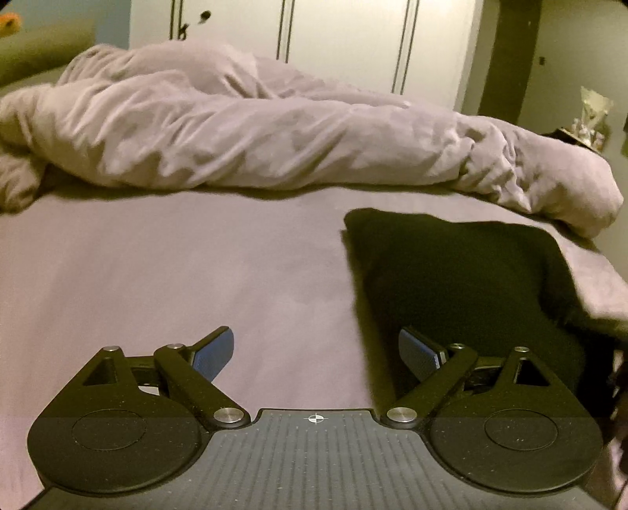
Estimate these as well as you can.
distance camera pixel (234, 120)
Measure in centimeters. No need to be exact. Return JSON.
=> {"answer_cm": 43}
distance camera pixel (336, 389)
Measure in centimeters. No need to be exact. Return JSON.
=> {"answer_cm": 22}
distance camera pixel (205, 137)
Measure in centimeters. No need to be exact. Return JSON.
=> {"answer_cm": 42}
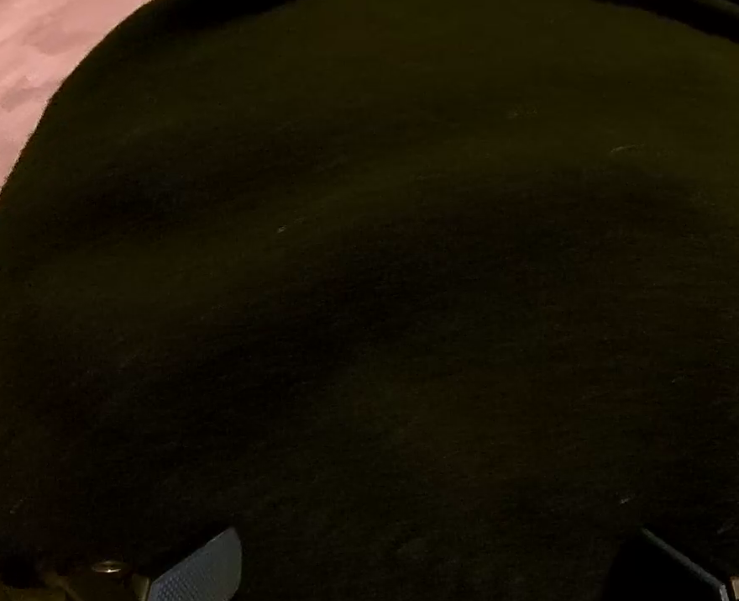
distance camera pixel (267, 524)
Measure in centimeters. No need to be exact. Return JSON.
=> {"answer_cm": 14}
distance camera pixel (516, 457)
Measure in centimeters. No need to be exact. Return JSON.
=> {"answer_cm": 14}
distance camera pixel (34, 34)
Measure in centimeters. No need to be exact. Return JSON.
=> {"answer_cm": 27}
